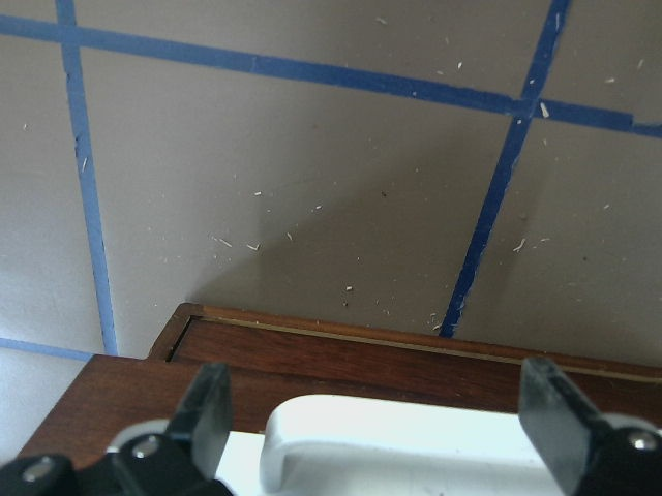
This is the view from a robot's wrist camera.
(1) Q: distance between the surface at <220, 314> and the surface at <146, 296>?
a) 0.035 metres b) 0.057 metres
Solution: b
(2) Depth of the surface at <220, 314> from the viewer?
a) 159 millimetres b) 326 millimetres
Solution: b
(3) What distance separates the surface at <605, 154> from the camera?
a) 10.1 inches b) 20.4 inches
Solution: a
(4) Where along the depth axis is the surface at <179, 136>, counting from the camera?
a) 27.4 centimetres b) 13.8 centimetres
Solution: a
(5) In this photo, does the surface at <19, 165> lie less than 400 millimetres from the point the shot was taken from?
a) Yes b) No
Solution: a
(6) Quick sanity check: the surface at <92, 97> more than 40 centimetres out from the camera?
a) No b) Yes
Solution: a
